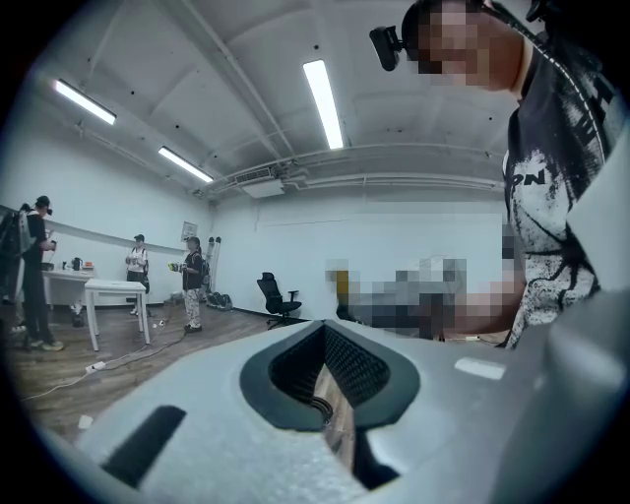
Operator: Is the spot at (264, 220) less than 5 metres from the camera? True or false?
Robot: true
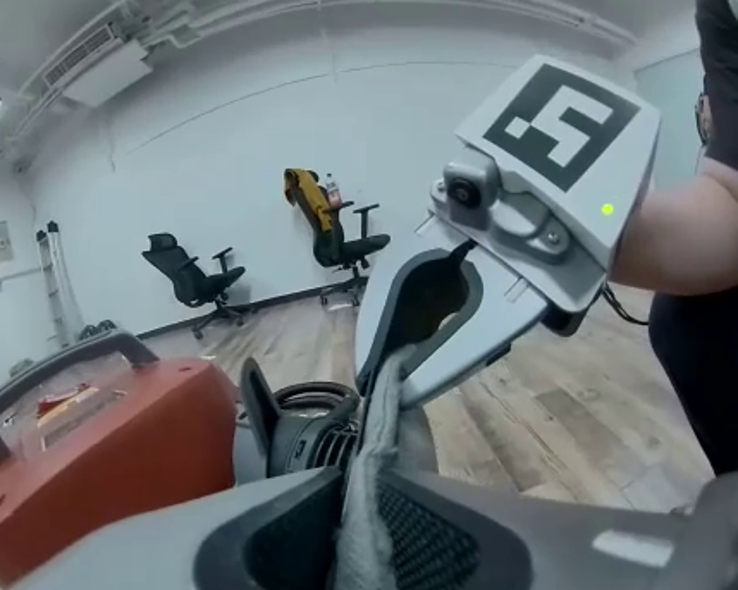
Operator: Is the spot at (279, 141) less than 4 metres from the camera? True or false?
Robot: true
